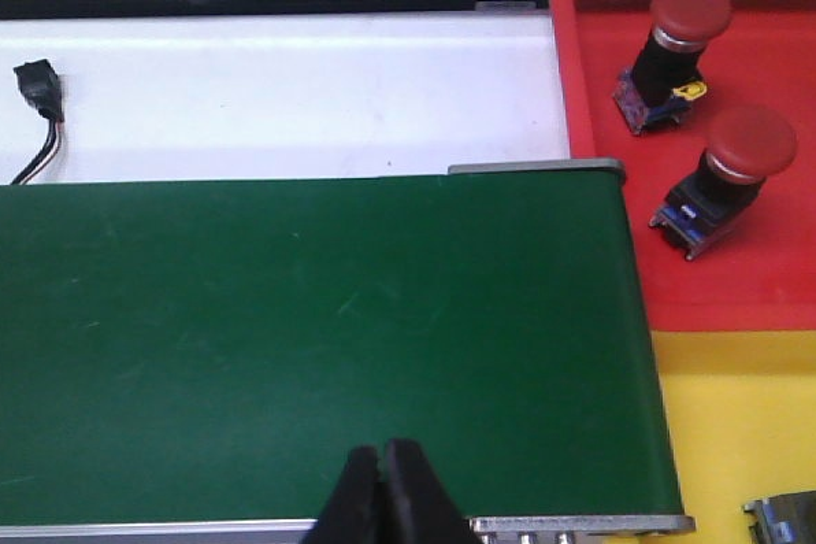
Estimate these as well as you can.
- Tell me whether the red tray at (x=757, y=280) sits left of the fingers. Write 1 for yes and 0 for no.
= 0
- If I'm looking through this camera, how far away is the red tray in centimeters?
= 35.4
